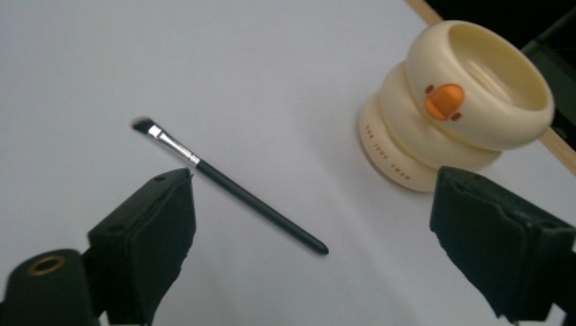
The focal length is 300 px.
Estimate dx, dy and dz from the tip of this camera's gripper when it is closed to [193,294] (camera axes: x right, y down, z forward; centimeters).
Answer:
(-6.1, 6.6, 5.0)

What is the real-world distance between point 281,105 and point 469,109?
0.138 meters

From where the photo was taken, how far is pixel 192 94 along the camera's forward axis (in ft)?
0.745

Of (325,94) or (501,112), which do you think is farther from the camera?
(325,94)

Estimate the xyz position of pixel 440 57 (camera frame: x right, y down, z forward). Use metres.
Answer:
(0.093, -0.064, 0.179)

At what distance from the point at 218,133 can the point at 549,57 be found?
171.3cm

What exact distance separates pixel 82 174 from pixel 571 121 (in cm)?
185.8

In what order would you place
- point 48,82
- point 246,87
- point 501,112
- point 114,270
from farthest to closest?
point 246,87, point 48,82, point 501,112, point 114,270

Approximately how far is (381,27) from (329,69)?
0.425 feet

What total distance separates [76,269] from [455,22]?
24.4 centimetres

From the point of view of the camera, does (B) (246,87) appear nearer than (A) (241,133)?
No

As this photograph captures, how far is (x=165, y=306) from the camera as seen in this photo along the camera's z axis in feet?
0.506

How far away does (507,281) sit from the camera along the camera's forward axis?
0.066 metres

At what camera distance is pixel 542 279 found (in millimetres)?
62

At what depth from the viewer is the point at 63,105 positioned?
190 mm

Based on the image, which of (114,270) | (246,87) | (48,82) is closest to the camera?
(114,270)

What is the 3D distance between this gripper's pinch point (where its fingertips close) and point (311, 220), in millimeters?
101

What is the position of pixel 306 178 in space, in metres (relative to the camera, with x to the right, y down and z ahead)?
(0.014, 0.012, 0.223)

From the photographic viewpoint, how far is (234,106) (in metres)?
0.235

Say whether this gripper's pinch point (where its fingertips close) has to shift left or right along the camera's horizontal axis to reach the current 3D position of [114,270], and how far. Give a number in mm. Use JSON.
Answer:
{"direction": "left", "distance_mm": 44}

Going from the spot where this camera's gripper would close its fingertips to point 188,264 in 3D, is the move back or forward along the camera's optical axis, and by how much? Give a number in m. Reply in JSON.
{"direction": "forward", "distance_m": 0.055}

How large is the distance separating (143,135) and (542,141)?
0.465m

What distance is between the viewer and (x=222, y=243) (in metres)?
0.181

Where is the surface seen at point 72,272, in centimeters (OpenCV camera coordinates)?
(-4.1, 2.1, 5.5)

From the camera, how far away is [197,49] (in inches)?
9.87

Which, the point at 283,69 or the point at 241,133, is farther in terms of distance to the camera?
the point at 283,69

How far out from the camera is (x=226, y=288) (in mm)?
169
